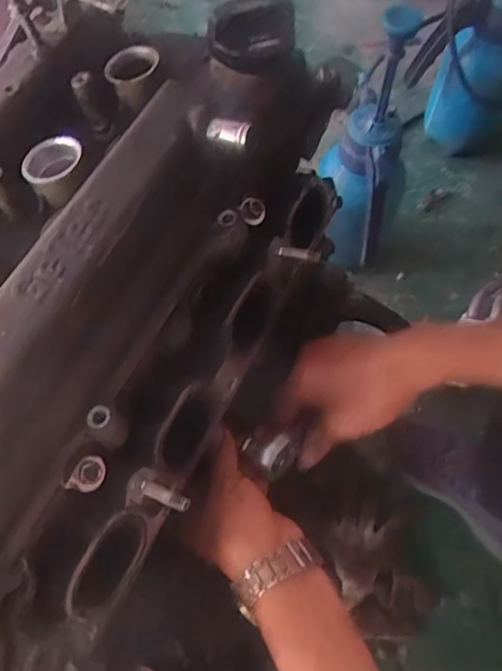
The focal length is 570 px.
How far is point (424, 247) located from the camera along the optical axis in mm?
949

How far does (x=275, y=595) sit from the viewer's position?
0.33 meters

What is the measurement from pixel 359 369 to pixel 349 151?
1.492ft

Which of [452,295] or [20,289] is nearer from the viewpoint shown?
[20,289]

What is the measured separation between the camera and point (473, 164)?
1045 millimetres

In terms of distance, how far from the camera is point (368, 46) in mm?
1211

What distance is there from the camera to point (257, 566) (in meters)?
0.34

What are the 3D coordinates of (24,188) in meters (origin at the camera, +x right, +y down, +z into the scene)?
(-0.131, -0.085, 0.334)

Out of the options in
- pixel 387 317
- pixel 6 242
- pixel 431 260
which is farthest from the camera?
pixel 431 260

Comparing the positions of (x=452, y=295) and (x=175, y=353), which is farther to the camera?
(x=452, y=295)

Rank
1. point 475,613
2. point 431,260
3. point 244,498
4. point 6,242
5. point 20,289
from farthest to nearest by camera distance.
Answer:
1. point 431,260
2. point 475,613
3. point 244,498
4. point 6,242
5. point 20,289

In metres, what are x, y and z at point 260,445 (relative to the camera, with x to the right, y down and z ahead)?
(0.007, 0.081, 0.412)

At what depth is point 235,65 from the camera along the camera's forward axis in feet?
1.16

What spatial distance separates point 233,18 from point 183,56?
8.2 centimetres

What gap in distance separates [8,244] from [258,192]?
165mm

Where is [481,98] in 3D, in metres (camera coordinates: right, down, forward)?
(0.390, -0.398, 0.976)

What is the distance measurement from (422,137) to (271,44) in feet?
2.74

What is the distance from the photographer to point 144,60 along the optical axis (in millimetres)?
373

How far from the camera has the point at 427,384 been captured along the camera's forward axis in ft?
1.25

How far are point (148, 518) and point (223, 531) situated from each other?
54 millimetres

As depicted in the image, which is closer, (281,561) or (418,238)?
(281,561)

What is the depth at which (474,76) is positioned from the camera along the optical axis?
0.92 m

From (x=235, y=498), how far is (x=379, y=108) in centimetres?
57.0
